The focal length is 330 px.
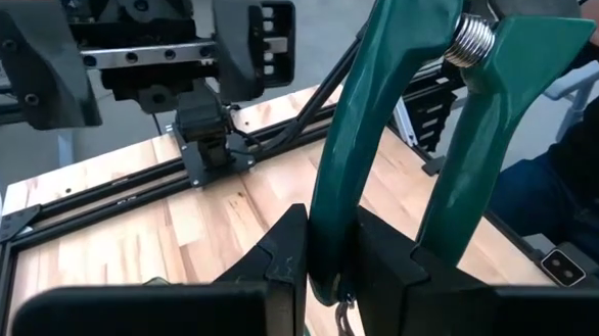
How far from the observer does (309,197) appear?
1.959 feet

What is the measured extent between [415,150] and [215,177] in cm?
39.7

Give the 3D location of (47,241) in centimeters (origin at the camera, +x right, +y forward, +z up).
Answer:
(-43.0, 55.8, -12.6)

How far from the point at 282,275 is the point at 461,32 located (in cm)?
7.2

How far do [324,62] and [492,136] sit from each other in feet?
8.813

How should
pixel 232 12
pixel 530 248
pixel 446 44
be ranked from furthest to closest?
pixel 530 248 > pixel 232 12 > pixel 446 44

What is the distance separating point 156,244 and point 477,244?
1.689ft

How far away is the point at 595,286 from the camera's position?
42.3 centimetres

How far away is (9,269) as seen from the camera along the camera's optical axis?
0.517 metres

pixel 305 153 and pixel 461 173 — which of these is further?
pixel 305 153

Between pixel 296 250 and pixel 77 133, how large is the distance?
2545 mm

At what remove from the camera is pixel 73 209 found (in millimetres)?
597

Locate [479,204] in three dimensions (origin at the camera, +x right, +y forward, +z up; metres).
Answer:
(0.050, 0.091, -0.010)

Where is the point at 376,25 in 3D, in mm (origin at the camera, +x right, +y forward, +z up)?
(19, 80, 35)

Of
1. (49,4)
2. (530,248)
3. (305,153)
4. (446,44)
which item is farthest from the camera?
(305,153)

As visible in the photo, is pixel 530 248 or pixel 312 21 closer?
pixel 530 248

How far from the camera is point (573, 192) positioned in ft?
2.351

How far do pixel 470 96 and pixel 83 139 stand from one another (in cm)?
248.0

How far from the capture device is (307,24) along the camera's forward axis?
315.0 cm

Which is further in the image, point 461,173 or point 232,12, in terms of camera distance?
point 232,12

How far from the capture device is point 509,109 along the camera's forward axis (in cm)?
8.4

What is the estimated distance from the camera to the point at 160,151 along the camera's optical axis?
700 millimetres

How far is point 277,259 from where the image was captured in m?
0.069
